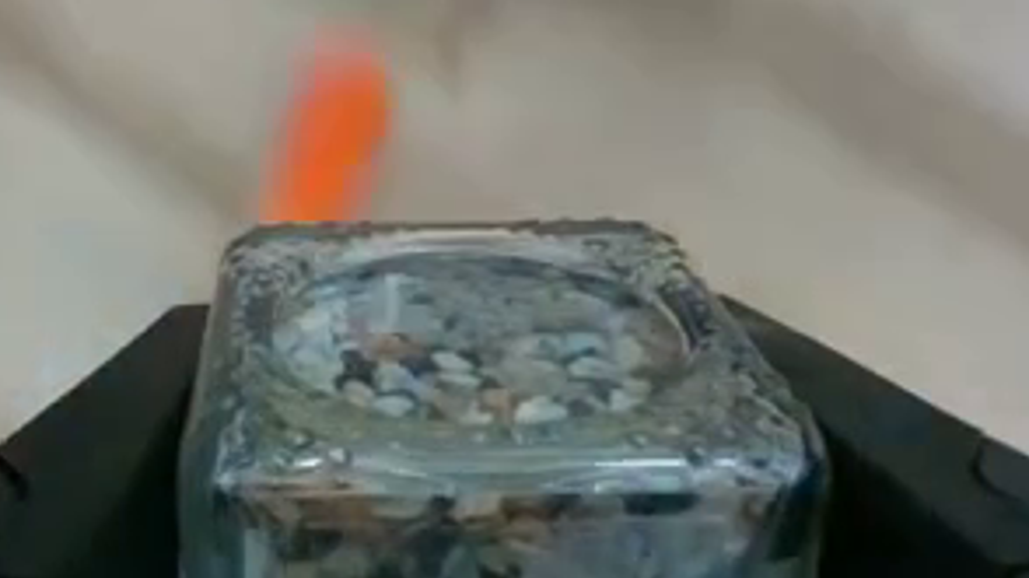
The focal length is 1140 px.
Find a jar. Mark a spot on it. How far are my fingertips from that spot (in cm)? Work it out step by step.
Where the fingertips would meet: at (475, 365), depth ≈ 10.9 cm
Jar: at (495, 474), depth ≈ 6.9 cm
Ahead = object depth - fingertip depth = 6.9 - 10.9 = -4.0 cm
Right of the fingertips ≈ -0.3 cm
Down from the fingertips ≈ 0.0 cm
Straight-line distance = sqrt(ahead^2 + right^2 + down^2) = sqrt((-4.0)^2 + (-0.3)^2 + 0.0^2) = 4.0 cm
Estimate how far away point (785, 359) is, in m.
0.09
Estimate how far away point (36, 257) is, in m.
0.21
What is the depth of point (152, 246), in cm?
20.9
